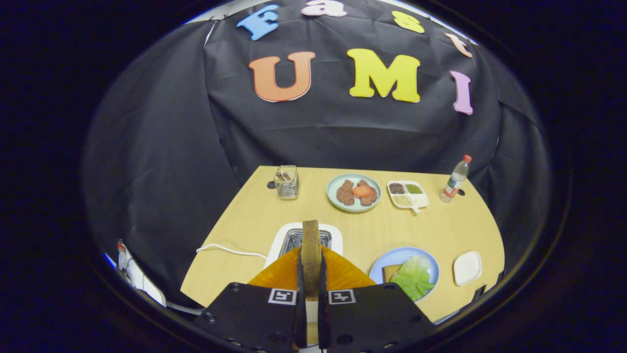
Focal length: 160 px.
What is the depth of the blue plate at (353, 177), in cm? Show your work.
Physical size ≈ 20.6 cm
Edge pixels: (326, 192), (381, 192)
Size in the image = 381 - 326 = 55 px
Distance from the camera = focal length · physical size / size in the image = 160 · 20.6 / 55 = 59.9 cm
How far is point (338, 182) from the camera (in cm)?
62.4
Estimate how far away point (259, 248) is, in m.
0.382
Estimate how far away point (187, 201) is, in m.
0.601
